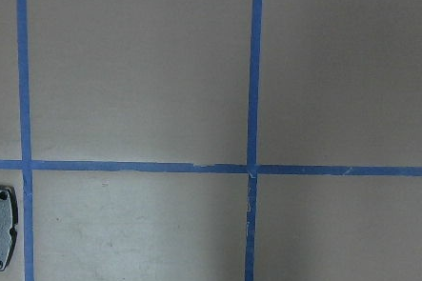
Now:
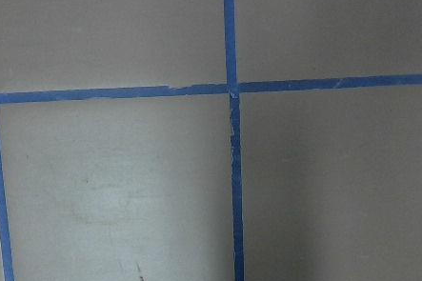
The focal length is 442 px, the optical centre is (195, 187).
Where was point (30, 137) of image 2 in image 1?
[61, 202]
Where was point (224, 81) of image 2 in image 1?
[244, 162]
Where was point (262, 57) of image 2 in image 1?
[280, 143]
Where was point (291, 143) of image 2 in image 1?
[302, 222]
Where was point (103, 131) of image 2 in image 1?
[130, 201]
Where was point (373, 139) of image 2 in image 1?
[377, 223]
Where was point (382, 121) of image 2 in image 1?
[385, 207]
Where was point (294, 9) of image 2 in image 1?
[312, 103]
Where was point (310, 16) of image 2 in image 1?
[325, 110]
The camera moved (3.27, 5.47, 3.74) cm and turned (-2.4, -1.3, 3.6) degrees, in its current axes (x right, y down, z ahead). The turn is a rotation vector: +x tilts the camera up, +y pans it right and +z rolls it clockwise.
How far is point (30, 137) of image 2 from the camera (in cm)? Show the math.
In image 1: (61, 202)
Lens distortion: small
With the camera's turn undone = (61, 202) rotated by (2.4, 1.3, -3.6) degrees = (73, 191)
Parallax in y = 191 − 137 = 54 px
Pixels from centre = 191 − 187 = 4 px
Depth = (focal length × move down − pixels from centre × move ahead) / parallax = (442 × 5.47 − 4 × 3.74) / 54 = (2417.74 − 14.96) / 54 = 2402.78 / 54 = 44.5 cm
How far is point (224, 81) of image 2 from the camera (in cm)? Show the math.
In image 1: (244, 162)
Lens distortion: small
With the camera's turn undone = (244, 162) rotated by (2.4, 1.3, -3.6) degrees = (252, 140)
Parallax in y = 140 − 81 = 59 px
Pixels from centre = 140 − 187 = -47 px
Depth = (focal length × move down − pixels from centre × move ahead) / parallax = (442 × 5.47 − (-47) × 3.74) / 59 = (2417.74 − (-175.78)) / 59 = 2593.52 / 59 = 44.0 cm
